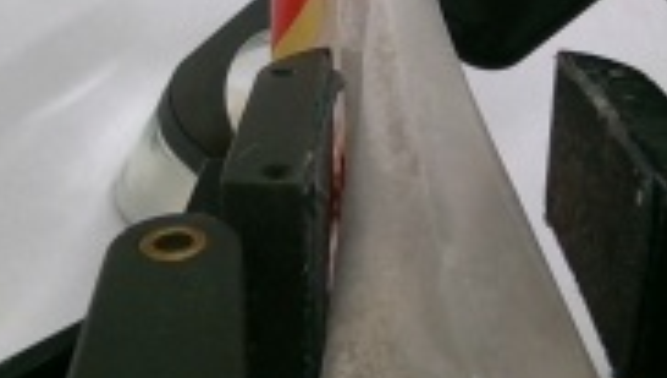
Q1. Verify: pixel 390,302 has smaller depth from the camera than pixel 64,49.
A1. Yes.

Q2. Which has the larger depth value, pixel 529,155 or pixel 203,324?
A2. pixel 529,155

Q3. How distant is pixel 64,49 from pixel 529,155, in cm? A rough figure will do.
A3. 21

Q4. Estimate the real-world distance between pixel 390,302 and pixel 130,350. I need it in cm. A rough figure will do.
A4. 3

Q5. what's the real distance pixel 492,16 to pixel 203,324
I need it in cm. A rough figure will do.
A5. 19

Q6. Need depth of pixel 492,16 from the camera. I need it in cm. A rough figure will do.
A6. 24

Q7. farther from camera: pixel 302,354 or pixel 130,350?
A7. pixel 302,354

